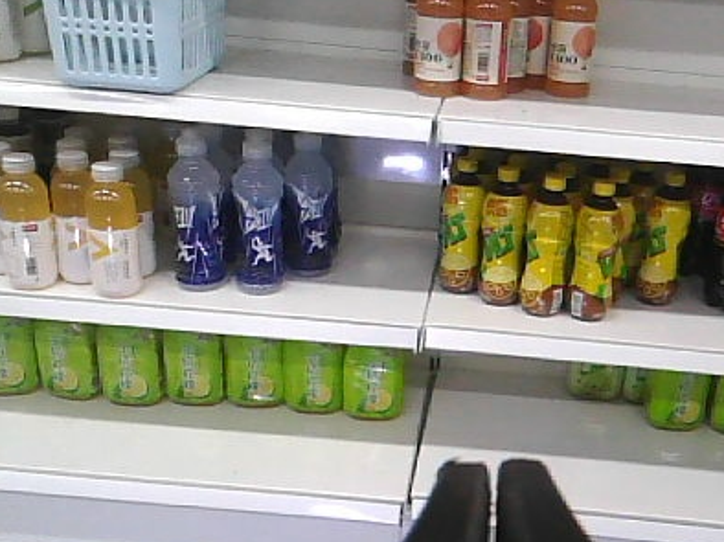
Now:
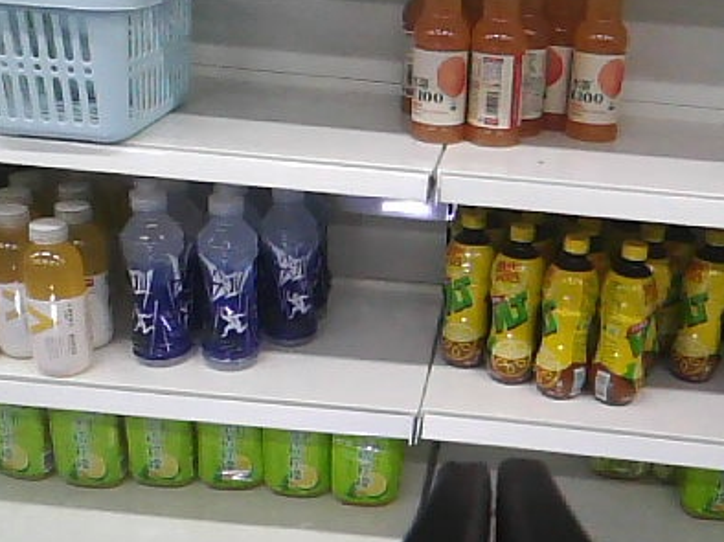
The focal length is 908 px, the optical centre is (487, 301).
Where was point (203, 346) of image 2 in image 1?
[236, 274]
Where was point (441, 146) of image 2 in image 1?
[440, 99]
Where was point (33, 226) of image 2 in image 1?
[95, 167]
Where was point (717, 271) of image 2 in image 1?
[674, 207]
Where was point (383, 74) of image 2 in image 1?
[387, 43]
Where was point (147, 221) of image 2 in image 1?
[190, 164]
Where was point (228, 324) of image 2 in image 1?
[258, 253]
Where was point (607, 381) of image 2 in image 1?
[581, 300]
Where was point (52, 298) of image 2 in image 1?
[109, 229]
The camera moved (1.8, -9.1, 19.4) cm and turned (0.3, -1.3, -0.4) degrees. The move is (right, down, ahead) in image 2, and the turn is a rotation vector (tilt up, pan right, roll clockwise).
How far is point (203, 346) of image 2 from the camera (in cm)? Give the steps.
Same point in image 1: (236, 274)
Lens distortion: small
With the camera's turn undone = (236, 274) rotated by (-0.3, 1.3, 0.4) degrees = (258, 277)
Parallax in y = 277 - 346 = -69 px
Pixels from centre = 277 - 301 = -24 px
Depth = (focal length · move down - pixels from centre · move ahead) / parallax = (908 · (-9.1) - (-24) · 19.4) / (-69) = (-8262.8 - (-465.6)) / (-69) = -7797.2 / (-69) = 113.0 cm
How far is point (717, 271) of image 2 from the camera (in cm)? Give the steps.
Same point in image 1: (674, 207)
Lens distortion: small
With the camera's turn undone = (674, 207) rotated by (-0.3, 1.3, 0.4) degrees = (696, 213)
Parallax in y = 213 - 271 = -58 px
Pixels from centre = 213 - 301 = -88 px
Depth = (focal length · move down - pixels from centre · move ahead) / parallax = (908 · (-9.1) - (-88) · 19.4) / (-58) = (-8262.8 - (-1707.2)) / (-58) = -6555.6 / (-58) = 113.0 cm
